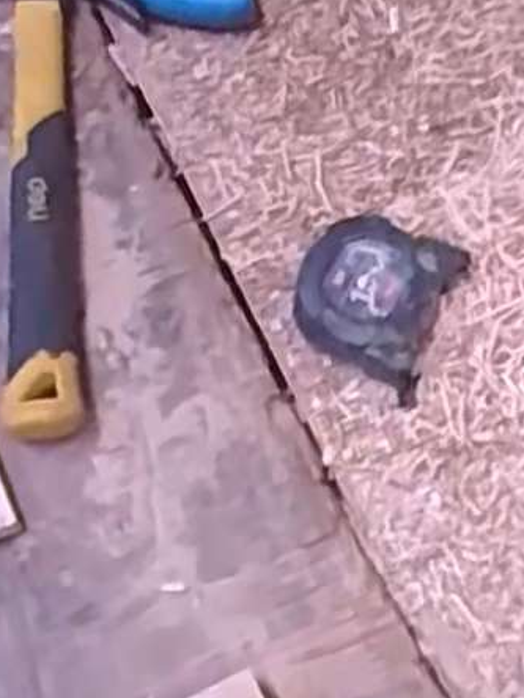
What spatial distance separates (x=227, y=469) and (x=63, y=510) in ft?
0.273

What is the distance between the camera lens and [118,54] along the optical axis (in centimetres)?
72.2

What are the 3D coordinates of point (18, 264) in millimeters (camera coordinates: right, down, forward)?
(-130, -46, 622)

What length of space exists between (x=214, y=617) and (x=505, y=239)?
0.262 meters

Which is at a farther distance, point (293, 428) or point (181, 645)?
point (293, 428)

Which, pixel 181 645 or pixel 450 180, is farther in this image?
pixel 450 180

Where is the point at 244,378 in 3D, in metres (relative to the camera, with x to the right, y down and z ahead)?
(-0.009, 0.015, 0.604)

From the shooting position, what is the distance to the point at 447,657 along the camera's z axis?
22.12 inches

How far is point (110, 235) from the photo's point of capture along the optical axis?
0.641 m

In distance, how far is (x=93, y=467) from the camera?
0.590 meters

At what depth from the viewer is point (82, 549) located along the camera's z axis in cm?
57.0

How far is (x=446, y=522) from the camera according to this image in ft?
1.932

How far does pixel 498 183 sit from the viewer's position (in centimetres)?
64.5

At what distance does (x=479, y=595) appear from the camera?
0.576 metres

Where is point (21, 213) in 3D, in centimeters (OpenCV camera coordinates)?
(-13.0, -7.4, 62.6)

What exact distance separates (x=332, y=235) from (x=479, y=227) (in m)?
0.084

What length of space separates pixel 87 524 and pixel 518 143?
0.329 metres

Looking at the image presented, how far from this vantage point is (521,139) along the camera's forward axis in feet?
2.147

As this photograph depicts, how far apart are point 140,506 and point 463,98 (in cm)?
31.2

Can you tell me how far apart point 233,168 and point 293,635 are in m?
0.283
